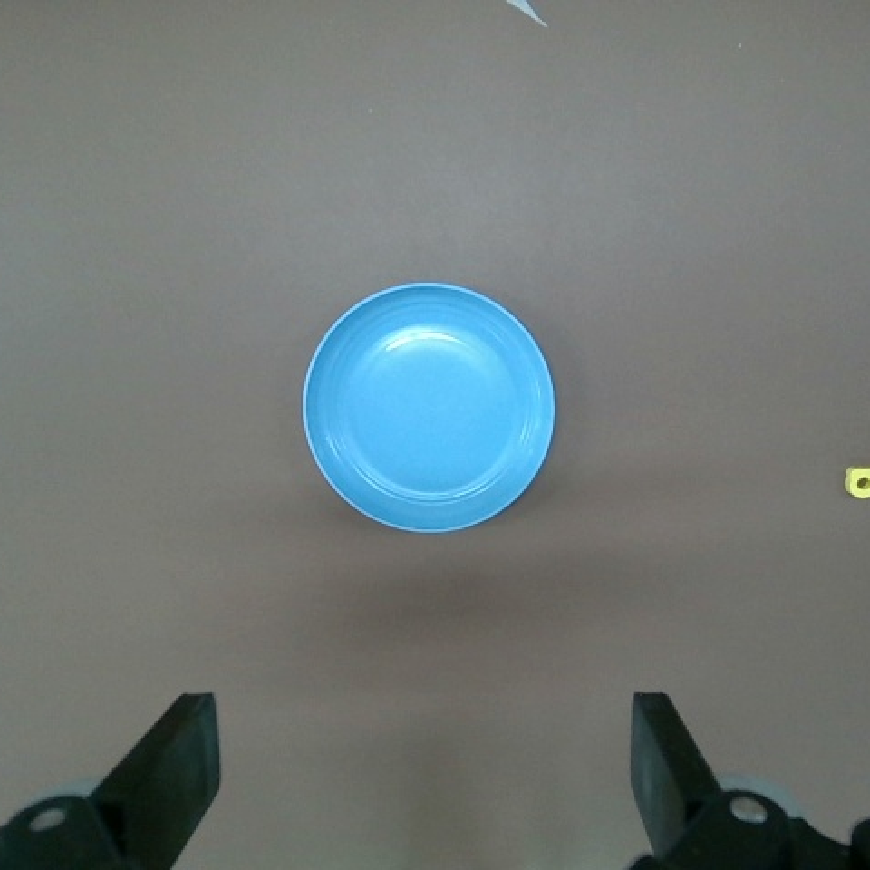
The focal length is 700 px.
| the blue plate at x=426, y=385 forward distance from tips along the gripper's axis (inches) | 16.2 |
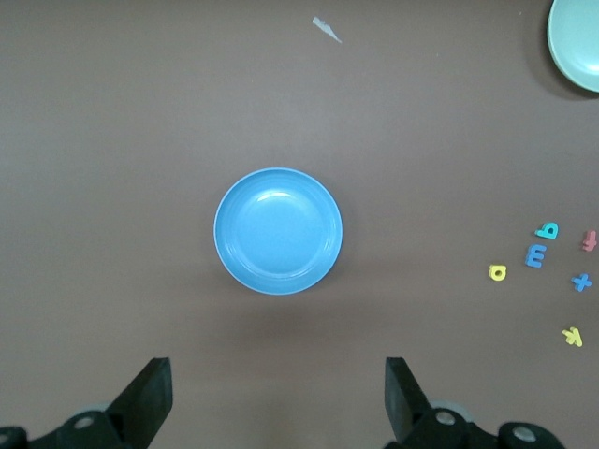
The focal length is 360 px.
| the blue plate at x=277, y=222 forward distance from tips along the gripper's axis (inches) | 16.4 |
